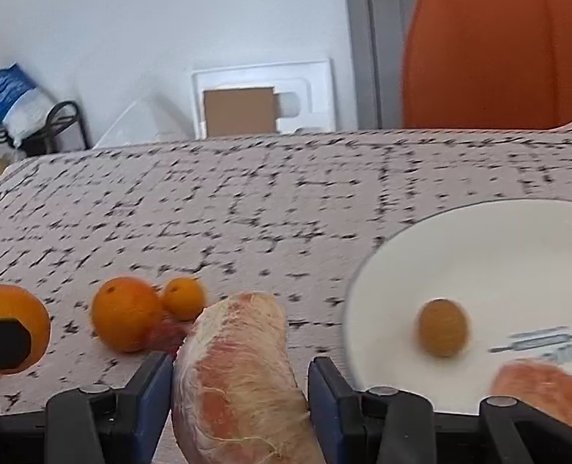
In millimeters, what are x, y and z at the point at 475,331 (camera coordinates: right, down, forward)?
(95, 49, 259)

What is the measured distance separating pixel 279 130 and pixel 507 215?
5.016 ft

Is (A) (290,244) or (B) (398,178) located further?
(B) (398,178)

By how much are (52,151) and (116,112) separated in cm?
28.3

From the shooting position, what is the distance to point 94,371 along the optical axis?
276 millimetres

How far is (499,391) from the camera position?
0.211 metres

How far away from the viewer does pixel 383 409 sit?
97 mm

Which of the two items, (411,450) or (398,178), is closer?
(411,450)

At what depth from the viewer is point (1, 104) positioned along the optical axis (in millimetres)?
1746

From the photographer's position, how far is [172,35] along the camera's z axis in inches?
68.18

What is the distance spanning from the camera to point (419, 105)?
66.6 centimetres

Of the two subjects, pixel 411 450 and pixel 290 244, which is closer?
pixel 411 450

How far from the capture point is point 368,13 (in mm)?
1573

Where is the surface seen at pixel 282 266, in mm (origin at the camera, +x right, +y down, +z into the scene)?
(-2, 21, 337)

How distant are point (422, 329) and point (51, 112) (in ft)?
5.900

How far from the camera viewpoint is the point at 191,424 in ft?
0.383

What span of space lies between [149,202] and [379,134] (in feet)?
0.745

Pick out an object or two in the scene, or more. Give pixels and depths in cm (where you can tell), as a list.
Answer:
- peeled pomelo segment [250, 410]: 11.6 cm
- red fruit [166, 337]
- small brownish fruit [442, 328]: 24.0 cm
